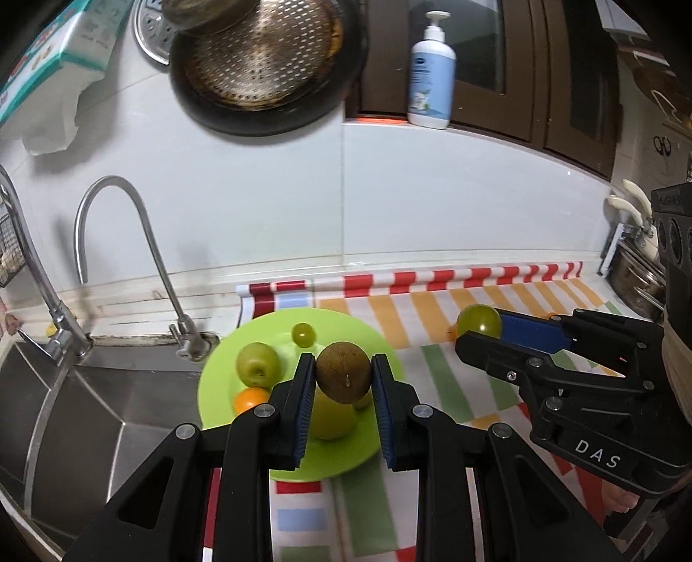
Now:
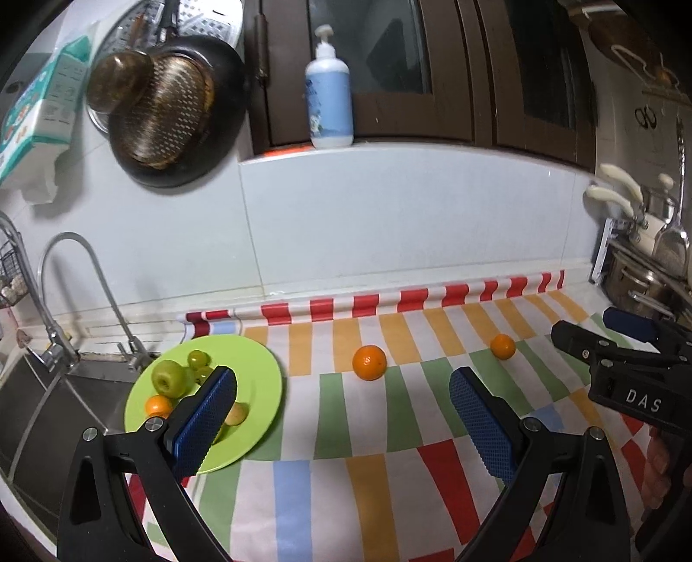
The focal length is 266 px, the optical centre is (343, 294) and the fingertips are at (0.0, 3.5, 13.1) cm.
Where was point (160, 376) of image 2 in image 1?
[253, 364]
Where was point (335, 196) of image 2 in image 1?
[429, 174]
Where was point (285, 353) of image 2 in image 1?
[377, 326]
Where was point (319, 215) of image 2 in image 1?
[412, 190]
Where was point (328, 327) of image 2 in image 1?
[407, 299]
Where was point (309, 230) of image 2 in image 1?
[400, 203]
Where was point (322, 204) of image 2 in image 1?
[417, 179]
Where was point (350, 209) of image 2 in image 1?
[439, 187]
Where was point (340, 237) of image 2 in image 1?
[426, 213]
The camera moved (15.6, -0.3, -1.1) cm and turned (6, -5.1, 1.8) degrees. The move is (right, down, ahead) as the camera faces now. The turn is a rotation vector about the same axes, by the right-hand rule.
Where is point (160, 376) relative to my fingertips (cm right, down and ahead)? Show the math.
In image 1: (253, 364)
Lens distortion: too large to triangulate
Depth: about 25.6 cm
Right of the camera: about -22.1 cm
Down from the camera: about 10.0 cm
From the fingertips = (right, down, depth) - fingertips = (-22.1, 10.0, 25.6) - (0.0, 3.5, 13.1) = (-22.1, 6.5, 12.5) cm
If I closed now, would that point be between the fingertips? no
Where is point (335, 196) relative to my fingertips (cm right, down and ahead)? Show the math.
In image 1: (429, 174)
Lens distortion: too large to triangulate
Depth: about 34.0 cm
Right of the camera: about -1.0 cm
Down from the camera: about -13.0 cm
From the fingertips = (right, down, depth) - fingertips = (-1.0, -13.0, 34.0) - (0.0, 3.5, 13.1) = (-1.0, -16.5, 20.9) cm
If I closed now, would that point be between the fingertips? no
